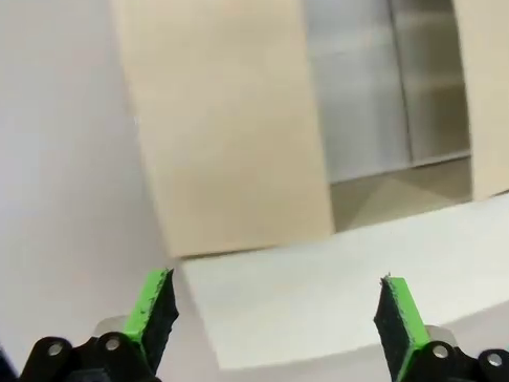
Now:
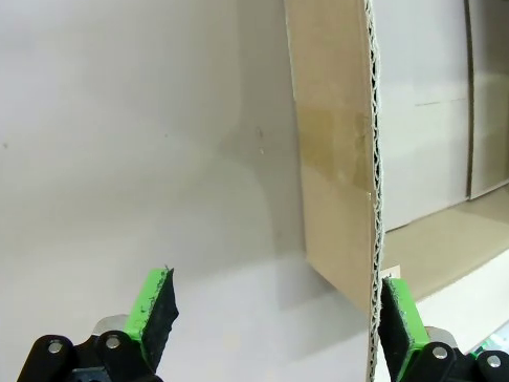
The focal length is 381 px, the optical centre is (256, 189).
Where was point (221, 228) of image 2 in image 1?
[107, 184]
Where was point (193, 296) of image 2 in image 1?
[96, 238]
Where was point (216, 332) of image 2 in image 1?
[120, 272]
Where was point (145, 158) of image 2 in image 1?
[49, 132]
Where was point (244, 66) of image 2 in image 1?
[106, 56]
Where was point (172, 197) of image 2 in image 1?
[69, 160]
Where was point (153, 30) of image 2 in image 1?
[45, 44]
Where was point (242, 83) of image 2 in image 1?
[106, 69]
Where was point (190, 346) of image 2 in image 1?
[102, 281]
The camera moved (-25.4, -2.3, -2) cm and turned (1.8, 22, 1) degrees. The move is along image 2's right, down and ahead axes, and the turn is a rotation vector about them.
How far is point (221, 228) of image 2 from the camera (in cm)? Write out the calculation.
In image 1: (107, 184)
Lens distortion: too large to triangulate
Depth by eye ≈ 30.8 cm
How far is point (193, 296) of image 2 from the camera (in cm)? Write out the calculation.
In image 1: (96, 238)
Lens distortion: too large to triangulate
Depth by eye ≈ 31.5 cm
